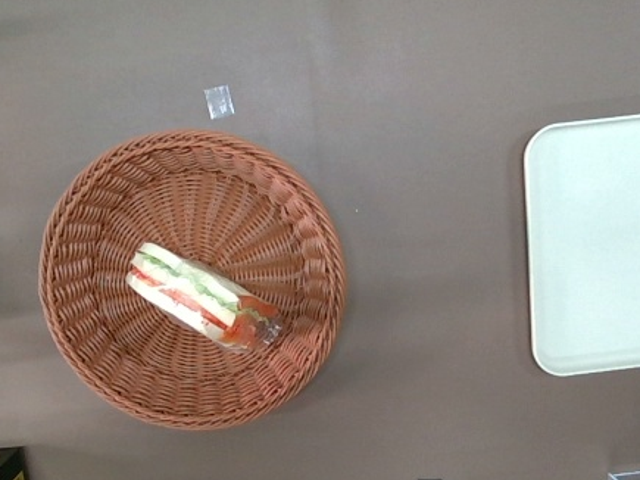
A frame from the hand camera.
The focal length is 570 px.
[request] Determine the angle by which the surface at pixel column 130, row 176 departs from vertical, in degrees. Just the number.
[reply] 31
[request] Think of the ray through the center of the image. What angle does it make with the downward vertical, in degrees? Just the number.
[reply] 6
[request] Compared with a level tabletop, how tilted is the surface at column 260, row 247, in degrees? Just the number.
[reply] 1
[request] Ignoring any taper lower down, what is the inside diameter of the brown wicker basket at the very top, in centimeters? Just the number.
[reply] 27.5
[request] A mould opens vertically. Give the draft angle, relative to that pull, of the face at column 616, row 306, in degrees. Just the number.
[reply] 89
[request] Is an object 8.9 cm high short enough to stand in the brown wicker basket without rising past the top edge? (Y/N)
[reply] N
